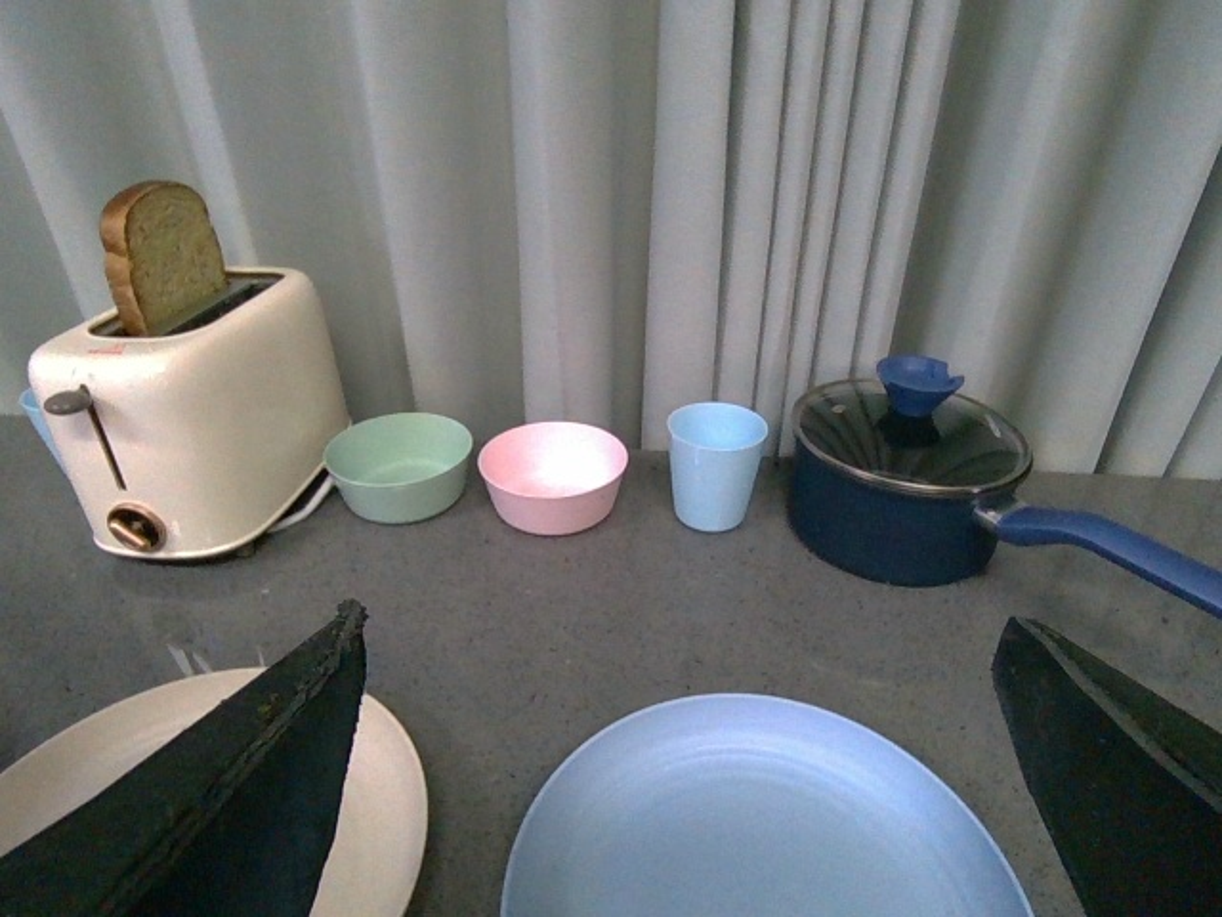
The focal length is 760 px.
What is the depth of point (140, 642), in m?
0.481
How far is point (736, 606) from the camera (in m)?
0.519
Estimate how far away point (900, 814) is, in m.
0.372
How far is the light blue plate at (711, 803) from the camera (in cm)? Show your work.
Real size ≈ 20.7 cm
Edge pixels: (531, 806), (967, 806)
Size in pixels = 967 - 531 = 436 px
Distance from the camera = focal length · real size / size in pixels = 760 · 20.7 / 436 = 36.1 cm
